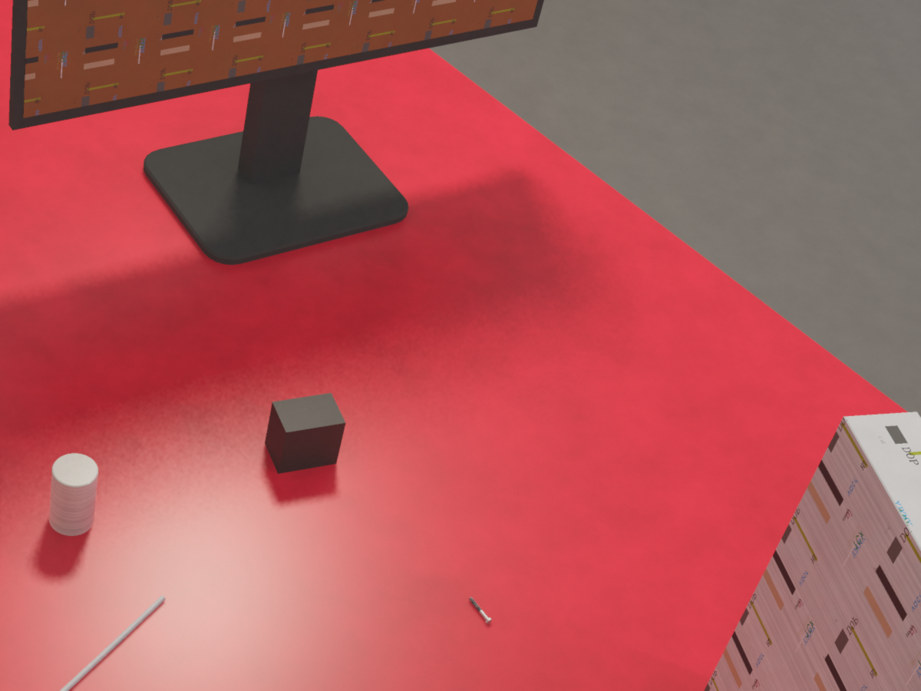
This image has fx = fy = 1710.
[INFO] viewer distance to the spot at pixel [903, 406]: 2.90 m
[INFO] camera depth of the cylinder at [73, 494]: 1.27 m
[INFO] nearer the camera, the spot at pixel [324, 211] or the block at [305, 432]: the block at [305, 432]
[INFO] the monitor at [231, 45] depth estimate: 1.49 m
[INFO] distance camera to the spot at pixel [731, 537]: 1.44 m
